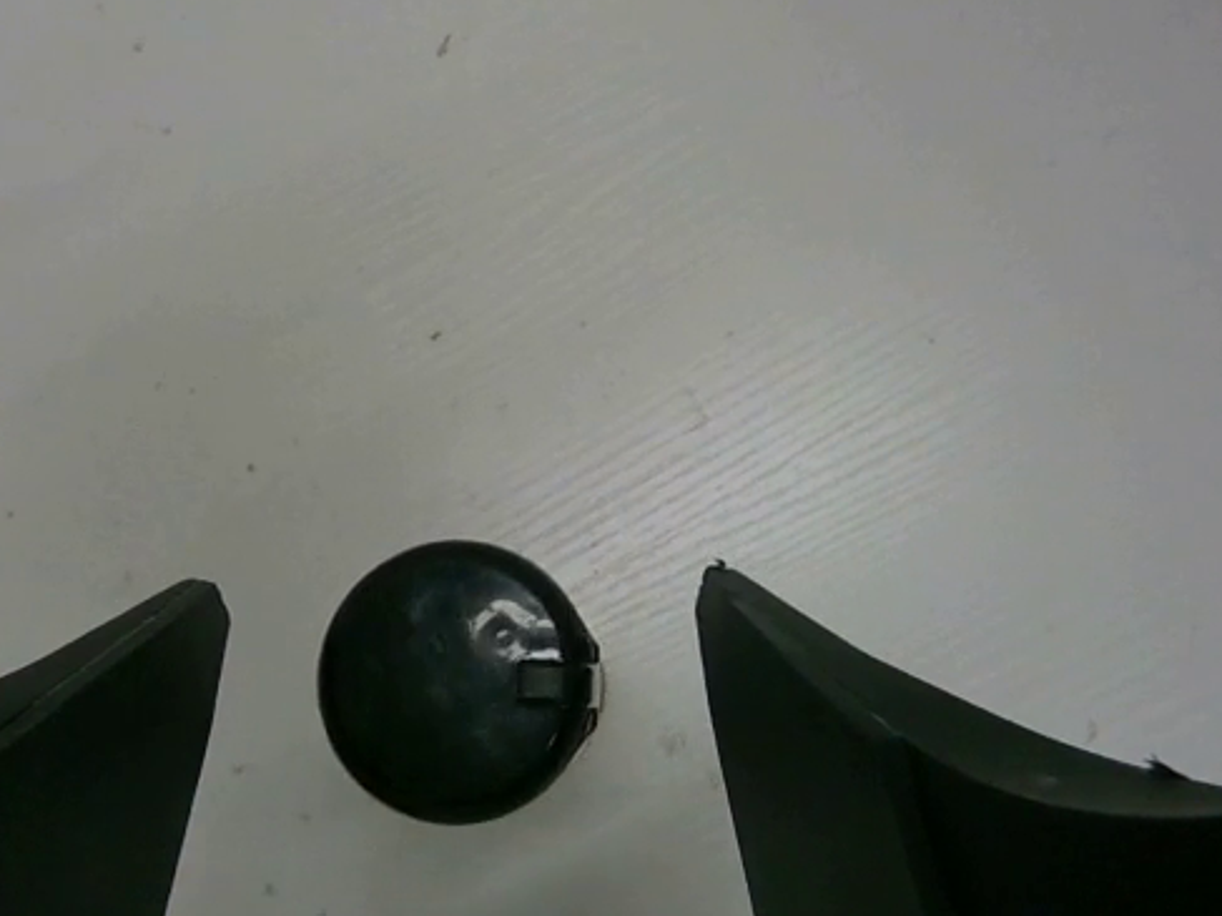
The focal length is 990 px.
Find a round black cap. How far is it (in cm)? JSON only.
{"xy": [450, 681], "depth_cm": 14.3}
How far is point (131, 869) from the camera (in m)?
0.111
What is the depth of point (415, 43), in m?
0.293
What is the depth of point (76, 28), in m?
0.309
